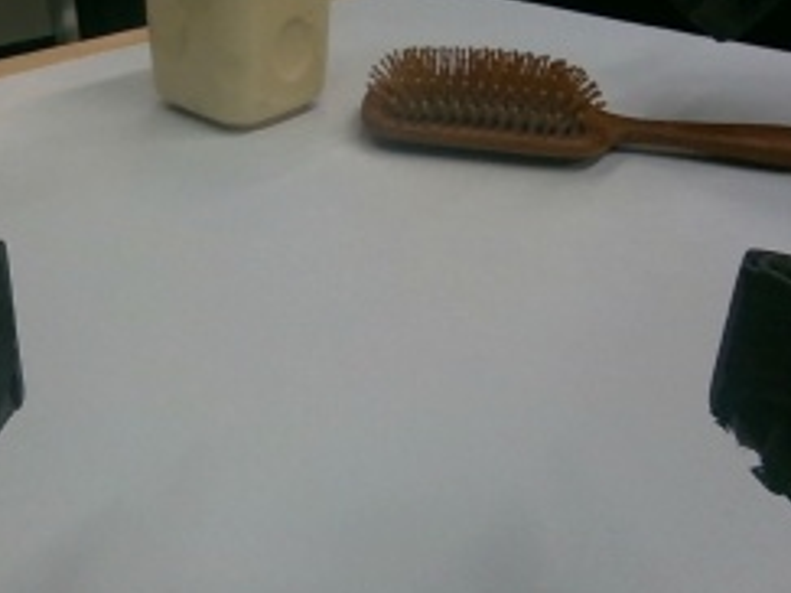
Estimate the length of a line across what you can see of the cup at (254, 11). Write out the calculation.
True size ≈ 9.7 cm
Edges: (148, 11), (327, 11)
Apparent size = 327 - 148 = 179 px
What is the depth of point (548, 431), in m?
0.207
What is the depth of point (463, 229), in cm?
30.7
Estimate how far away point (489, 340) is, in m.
0.242
